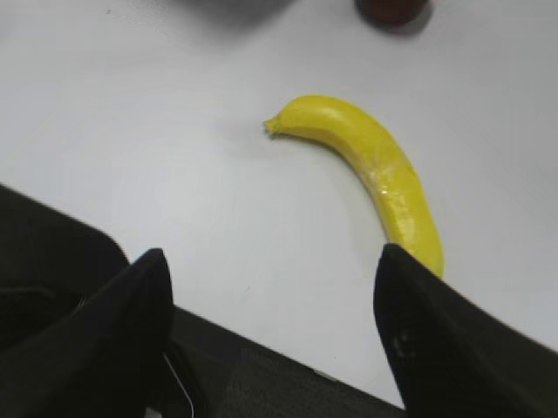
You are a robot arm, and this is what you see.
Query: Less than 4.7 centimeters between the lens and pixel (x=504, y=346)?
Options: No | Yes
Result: No
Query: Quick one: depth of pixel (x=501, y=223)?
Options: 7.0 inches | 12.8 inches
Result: 12.8 inches
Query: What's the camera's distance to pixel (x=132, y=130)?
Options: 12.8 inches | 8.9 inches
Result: 12.8 inches
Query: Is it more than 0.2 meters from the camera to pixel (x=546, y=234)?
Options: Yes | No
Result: Yes
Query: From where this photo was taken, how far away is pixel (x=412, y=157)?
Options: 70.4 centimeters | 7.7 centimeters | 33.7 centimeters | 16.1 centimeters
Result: 33.7 centimeters
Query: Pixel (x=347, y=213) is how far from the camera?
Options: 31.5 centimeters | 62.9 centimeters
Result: 31.5 centimeters
